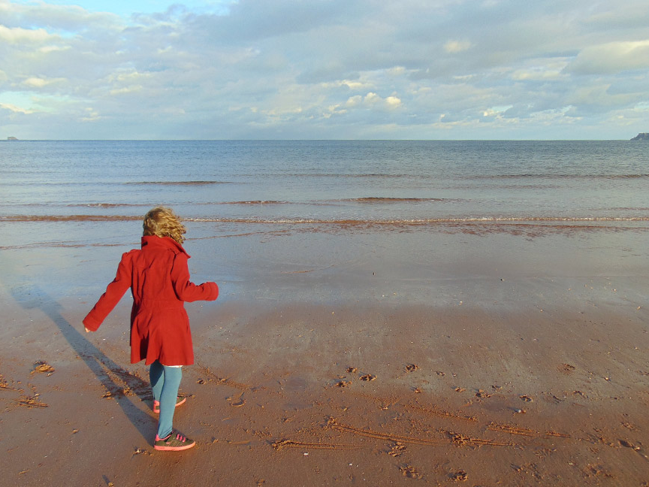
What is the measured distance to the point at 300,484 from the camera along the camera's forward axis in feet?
9.76

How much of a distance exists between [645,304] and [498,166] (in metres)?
36.3

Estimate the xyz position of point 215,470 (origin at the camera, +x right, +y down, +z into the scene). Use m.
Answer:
(-0.77, 1.61, 3.09)

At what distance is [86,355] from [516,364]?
4.62 meters

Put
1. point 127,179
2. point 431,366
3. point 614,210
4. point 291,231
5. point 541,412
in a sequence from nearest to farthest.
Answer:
1. point 541,412
2. point 431,366
3. point 291,231
4. point 614,210
5. point 127,179

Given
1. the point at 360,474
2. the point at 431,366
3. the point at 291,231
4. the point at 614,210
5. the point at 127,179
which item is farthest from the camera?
the point at 127,179

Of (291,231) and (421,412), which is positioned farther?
(291,231)

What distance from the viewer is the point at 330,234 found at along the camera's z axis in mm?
11632

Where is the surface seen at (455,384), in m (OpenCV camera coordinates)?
(1.25, 1.35, 4.15)

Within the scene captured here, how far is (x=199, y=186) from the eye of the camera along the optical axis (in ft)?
82.9

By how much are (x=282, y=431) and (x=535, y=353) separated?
2941 millimetres

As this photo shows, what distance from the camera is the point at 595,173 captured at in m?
31.4

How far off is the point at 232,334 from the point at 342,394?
1.87m

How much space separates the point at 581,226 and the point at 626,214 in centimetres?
338

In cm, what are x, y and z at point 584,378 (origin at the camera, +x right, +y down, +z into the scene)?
(253, 132, 424)

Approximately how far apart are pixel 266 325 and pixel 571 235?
353 inches

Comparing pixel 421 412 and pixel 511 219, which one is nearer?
pixel 421 412

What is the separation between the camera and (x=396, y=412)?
373cm

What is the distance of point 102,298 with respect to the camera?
3.14m

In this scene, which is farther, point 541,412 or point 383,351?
point 383,351

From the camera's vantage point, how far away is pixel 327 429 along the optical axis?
3508 mm

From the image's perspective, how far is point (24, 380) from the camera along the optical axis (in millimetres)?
4247

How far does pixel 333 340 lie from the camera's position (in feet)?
16.8
